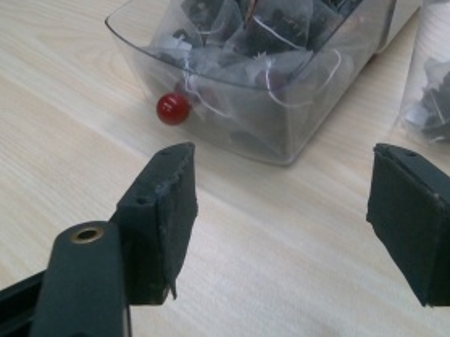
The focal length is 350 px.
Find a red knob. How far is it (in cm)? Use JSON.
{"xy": [173, 108], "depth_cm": 18.2}
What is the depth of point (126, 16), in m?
0.203
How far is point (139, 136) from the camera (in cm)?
21.8
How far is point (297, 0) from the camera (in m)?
0.195
